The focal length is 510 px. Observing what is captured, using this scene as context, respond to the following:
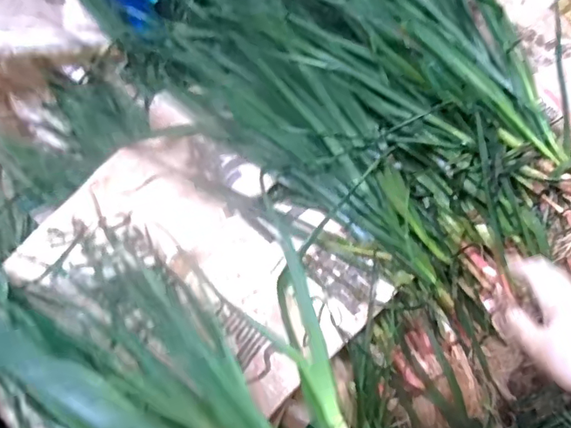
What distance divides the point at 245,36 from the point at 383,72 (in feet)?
0.775

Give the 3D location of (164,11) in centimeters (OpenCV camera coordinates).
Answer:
(-16.0, -28.4, 83.0)

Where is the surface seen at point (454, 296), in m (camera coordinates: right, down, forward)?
(0.202, 0.098, 0.576)

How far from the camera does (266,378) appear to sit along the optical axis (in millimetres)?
527

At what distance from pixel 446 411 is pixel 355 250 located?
21.8 cm

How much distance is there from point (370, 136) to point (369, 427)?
344 mm

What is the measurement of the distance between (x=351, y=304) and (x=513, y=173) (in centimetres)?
24.9

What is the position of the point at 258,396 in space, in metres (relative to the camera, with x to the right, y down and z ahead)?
(-0.025, 0.186, 0.519)

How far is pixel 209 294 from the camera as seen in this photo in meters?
0.595

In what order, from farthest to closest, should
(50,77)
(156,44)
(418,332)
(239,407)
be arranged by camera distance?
(50,77) > (156,44) > (418,332) > (239,407)

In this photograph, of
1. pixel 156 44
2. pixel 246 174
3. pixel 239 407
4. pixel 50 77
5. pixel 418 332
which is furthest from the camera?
pixel 50 77

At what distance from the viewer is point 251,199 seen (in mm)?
650

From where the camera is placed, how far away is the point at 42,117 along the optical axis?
0.920m

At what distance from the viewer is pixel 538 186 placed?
1.838ft

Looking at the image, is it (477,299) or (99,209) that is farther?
(99,209)

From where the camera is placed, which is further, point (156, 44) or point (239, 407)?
point (156, 44)

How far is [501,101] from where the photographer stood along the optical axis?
2.019 ft

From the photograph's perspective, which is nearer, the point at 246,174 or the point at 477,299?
the point at 477,299

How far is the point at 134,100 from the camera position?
82.8 centimetres

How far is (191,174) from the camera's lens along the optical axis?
722 millimetres

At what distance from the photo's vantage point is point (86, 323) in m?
0.564

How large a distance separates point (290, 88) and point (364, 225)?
213 millimetres

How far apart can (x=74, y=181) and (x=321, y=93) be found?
336 millimetres
